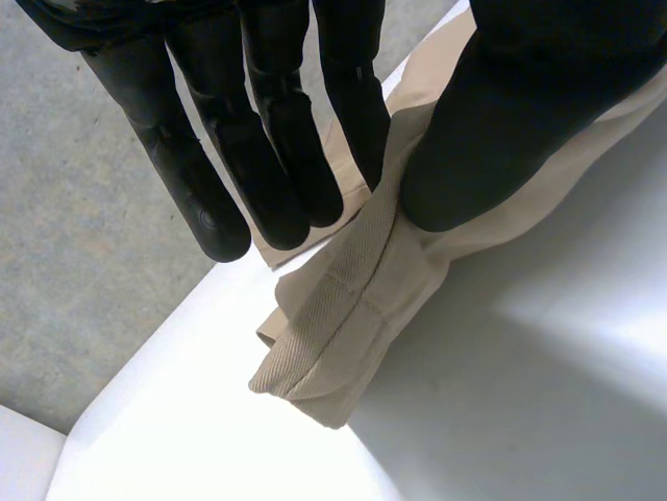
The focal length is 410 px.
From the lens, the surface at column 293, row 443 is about 24.4 centimeters away.
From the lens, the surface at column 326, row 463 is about 21.4 centimeters away.
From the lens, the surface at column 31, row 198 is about 55.0 centimeters away.
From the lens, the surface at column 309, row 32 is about 64.7 centimeters away.
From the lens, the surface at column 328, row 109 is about 68.2 centimeters away.
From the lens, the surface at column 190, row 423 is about 35.1 centimeters away.
